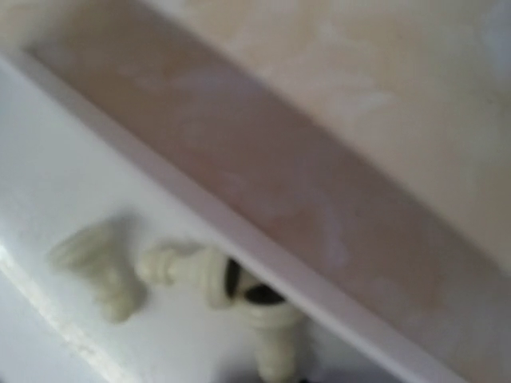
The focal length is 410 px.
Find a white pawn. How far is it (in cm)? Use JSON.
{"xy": [85, 254], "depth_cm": 9.4}
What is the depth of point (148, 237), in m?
0.096
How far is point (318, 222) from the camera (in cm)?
9.5
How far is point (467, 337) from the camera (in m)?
0.092
